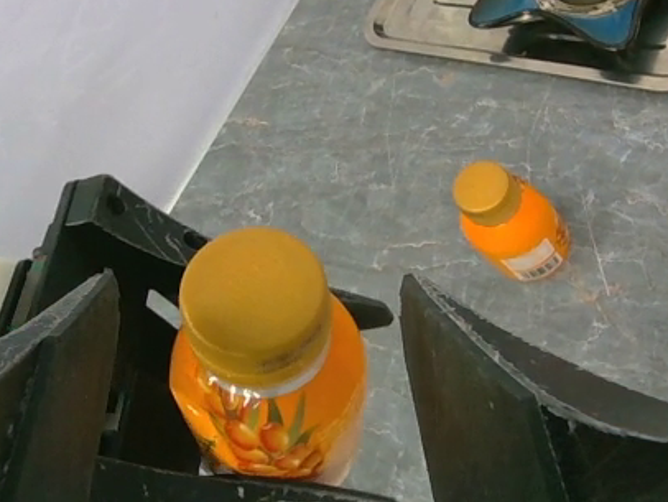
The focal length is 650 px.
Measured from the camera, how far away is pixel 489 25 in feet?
1.93

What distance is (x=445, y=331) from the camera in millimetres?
116

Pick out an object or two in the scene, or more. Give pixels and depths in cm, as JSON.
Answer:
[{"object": "metal tray", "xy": [436, 27], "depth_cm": 66.1}]

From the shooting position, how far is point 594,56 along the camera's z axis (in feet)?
1.82

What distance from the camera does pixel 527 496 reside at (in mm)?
83

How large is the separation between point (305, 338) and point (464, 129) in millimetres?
478

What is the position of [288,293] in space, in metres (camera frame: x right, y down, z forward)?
(-0.012, 0.011, 0.168)

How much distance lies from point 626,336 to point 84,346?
44.1 cm

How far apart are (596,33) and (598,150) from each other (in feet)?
0.31

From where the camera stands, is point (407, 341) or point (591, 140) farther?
point (591, 140)

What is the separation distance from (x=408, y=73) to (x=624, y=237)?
0.27 metres

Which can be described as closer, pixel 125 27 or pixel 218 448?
pixel 218 448

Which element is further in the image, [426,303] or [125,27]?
[125,27]

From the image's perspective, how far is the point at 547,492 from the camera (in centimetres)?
7.7

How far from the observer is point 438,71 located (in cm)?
64.2

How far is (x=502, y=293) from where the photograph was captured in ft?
1.75

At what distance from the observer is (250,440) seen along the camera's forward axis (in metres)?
0.19

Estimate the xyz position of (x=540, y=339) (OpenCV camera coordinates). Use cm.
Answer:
(15.3, 6.6, 50.6)
